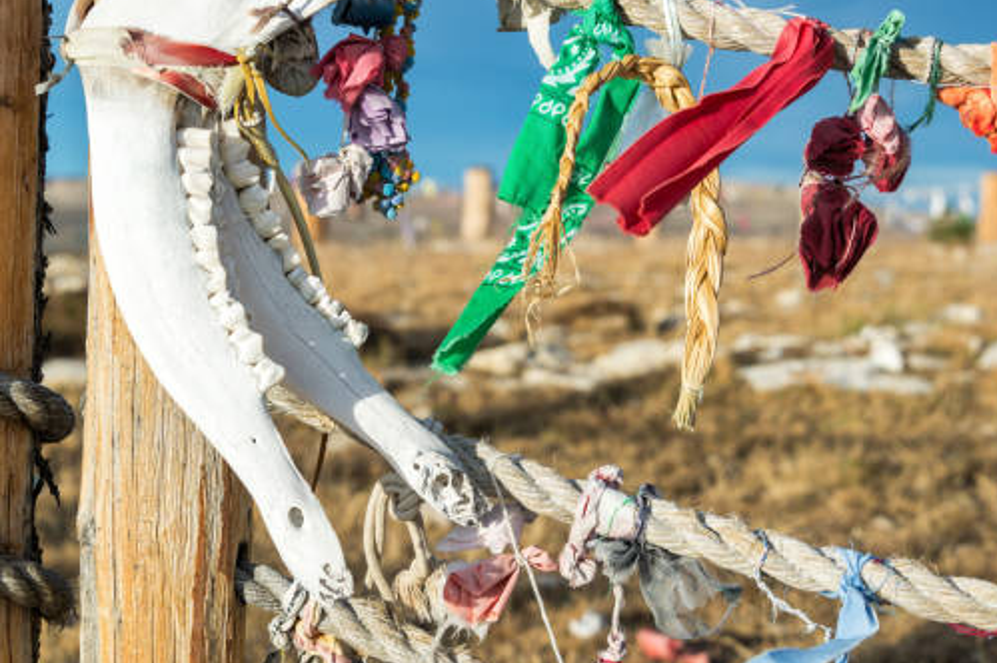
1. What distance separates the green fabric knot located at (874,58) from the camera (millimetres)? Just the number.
820
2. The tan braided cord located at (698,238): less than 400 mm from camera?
No
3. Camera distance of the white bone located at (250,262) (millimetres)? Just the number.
801
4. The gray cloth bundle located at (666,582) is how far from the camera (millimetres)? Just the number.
814
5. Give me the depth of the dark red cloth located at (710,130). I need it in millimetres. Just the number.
790
